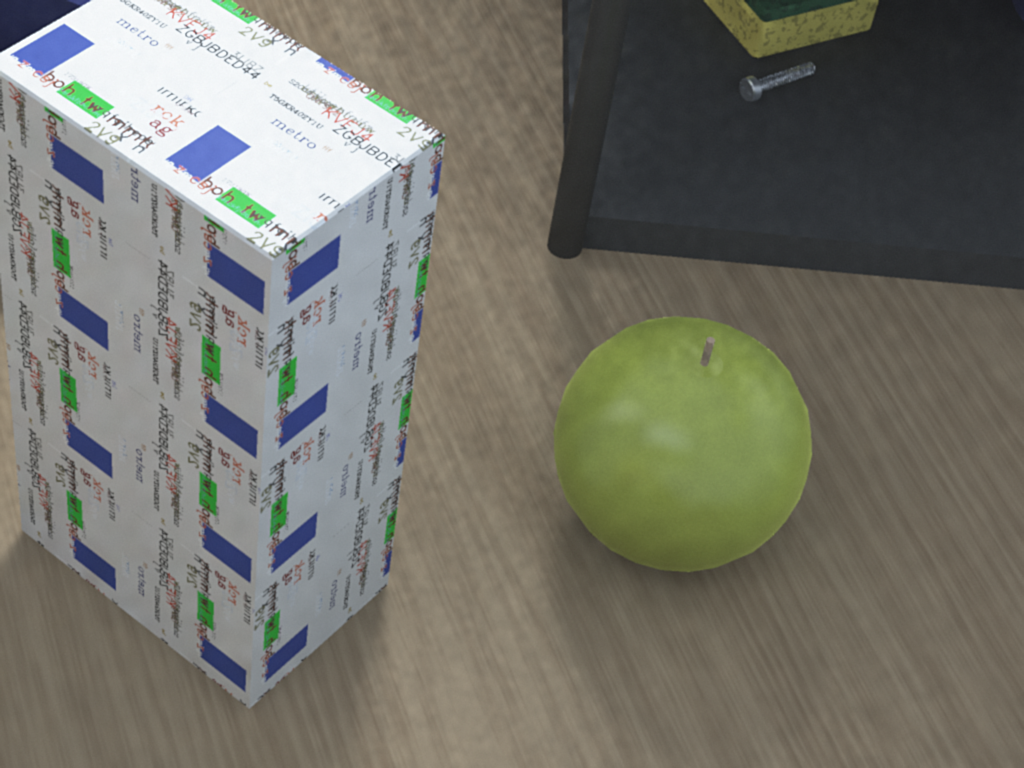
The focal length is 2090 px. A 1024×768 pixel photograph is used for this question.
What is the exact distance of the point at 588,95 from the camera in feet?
2.297

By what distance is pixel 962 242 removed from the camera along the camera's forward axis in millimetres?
764

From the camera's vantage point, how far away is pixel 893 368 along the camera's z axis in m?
0.739

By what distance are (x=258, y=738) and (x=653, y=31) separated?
1.153 feet

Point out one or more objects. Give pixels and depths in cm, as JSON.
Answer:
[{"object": "bolt", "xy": [757, 87], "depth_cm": 79.7}]

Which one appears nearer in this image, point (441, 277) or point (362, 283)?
point (362, 283)

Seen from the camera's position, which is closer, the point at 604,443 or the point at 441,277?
the point at 604,443

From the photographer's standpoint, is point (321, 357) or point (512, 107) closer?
point (321, 357)

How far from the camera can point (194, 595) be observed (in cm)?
59.4

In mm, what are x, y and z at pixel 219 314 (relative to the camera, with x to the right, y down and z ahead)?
(-70, -17, 503)

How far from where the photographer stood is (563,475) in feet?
2.107

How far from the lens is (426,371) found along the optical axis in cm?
71.1

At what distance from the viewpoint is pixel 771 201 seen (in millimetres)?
766

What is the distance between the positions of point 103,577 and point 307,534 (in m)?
0.084

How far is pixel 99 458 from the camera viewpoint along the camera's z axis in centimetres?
58.5

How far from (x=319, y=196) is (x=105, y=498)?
0.148m

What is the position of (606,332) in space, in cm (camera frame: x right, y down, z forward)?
(3.3, -1.8, 73.3)

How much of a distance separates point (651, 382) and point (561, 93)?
0.748 ft
